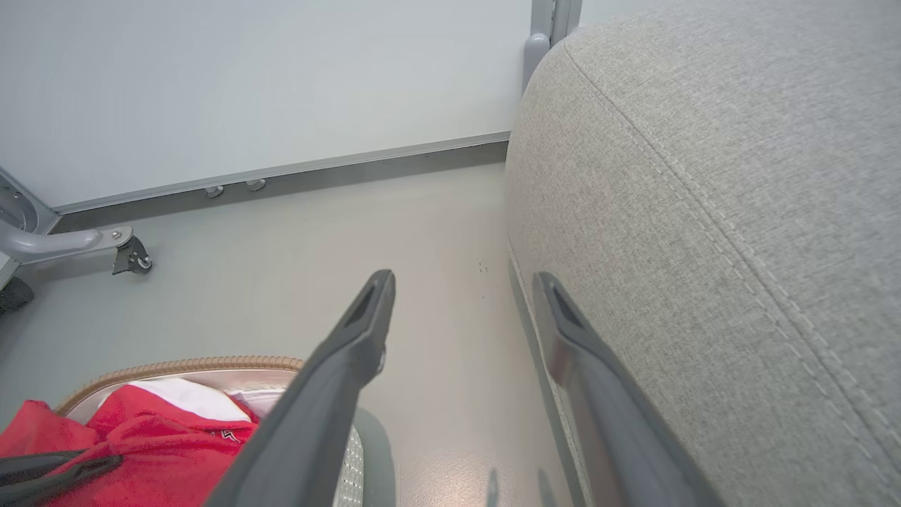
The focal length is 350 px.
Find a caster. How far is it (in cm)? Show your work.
Pixel: (132, 259)
Opposite edges: (132, 236), (132, 272)
Apparent size = 272 - 236 = 36 px
True size ≈ 6.1 cm
Depth = focal length · true size / apparent size = 350 · 6.1 / 36 = 59.3 cm
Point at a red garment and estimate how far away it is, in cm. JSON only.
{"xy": [177, 448], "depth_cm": 29.2}
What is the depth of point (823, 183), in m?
0.133
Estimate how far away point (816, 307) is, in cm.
11.6
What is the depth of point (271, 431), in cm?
6.1
